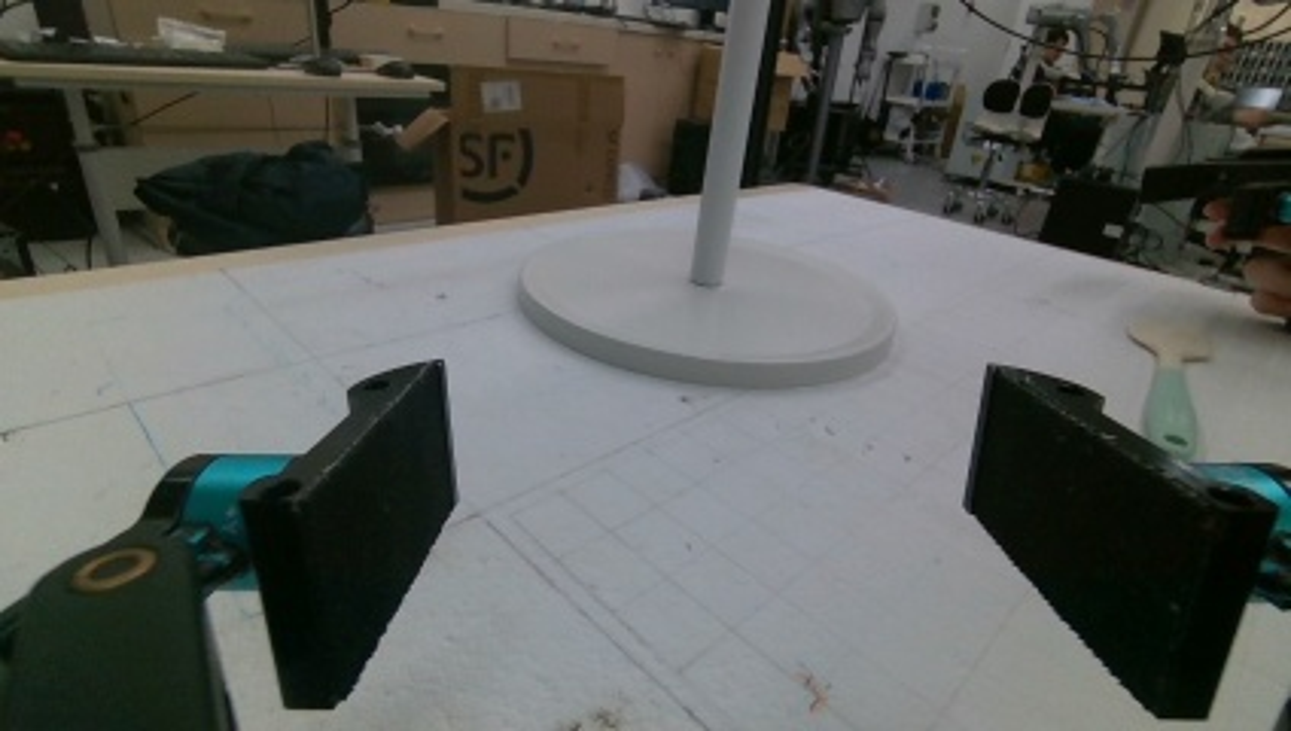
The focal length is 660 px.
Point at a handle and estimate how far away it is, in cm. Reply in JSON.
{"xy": [1167, 412], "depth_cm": 29.7}
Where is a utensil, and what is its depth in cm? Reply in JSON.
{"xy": [1176, 342], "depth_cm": 39.8}
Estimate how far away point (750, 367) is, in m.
0.290
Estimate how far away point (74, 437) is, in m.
0.218
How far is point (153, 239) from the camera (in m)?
1.501
